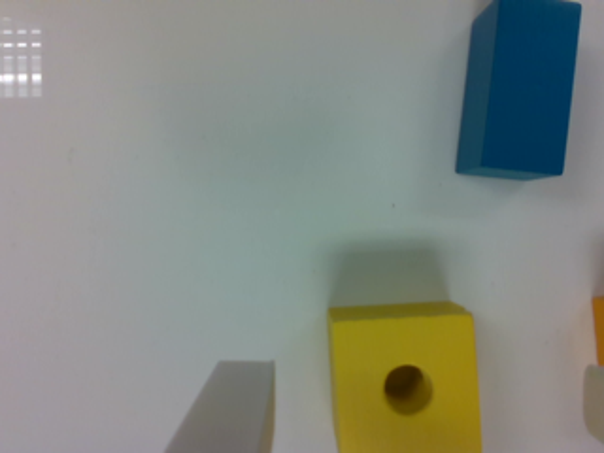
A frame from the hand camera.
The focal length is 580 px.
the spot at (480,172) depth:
9in
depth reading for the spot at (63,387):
9in
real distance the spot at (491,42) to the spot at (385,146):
2in
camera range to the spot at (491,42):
8in
